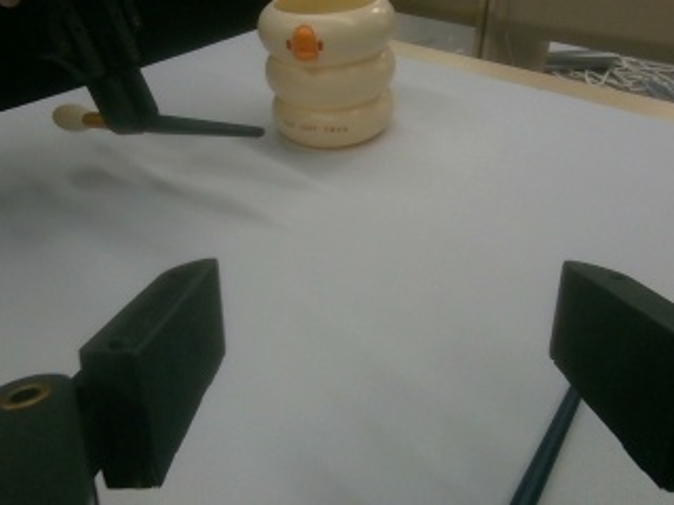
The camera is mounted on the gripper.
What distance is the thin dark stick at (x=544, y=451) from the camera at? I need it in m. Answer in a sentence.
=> Measured from the camera, the thin dark stick at (x=544, y=451) is 0.171 m away.
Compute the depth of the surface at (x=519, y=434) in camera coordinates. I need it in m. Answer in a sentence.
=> The surface at (x=519, y=434) has a depth from the camera of 0.180 m.
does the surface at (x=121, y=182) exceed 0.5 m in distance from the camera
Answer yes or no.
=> No.
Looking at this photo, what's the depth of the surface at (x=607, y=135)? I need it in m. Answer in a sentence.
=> The surface at (x=607, y=135) has a depth from the camera of 0.358 m.
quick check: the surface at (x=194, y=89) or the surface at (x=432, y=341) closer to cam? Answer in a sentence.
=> Checking the surface at (x=194, y=89) against the surface at (x=432, y=341), the one with less depth is the surface at (x=432, y=341).
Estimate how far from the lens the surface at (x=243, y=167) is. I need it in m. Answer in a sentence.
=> The z-distance from the camera to the surface at (x=243, y=167) is 0.354 m.
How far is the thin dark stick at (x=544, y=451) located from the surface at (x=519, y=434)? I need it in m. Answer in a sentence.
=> The estimated distance from the surface at (x=519, y=434) to the thin dark stick at (x=544, y=451) is 0.011 m.
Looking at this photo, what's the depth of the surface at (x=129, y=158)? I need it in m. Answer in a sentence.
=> The depth of the surface at (x=129, y=158) is 0.373 m.
